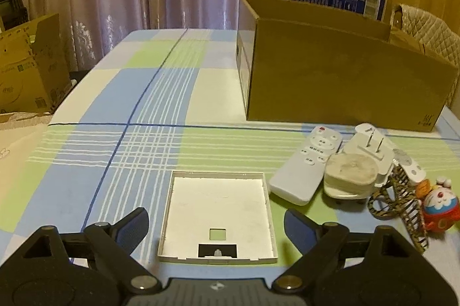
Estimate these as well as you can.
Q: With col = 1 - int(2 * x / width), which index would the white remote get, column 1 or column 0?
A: column 0
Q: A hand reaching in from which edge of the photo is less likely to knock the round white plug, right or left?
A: left
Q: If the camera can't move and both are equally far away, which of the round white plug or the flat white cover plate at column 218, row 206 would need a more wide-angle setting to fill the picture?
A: the flat white cover plate
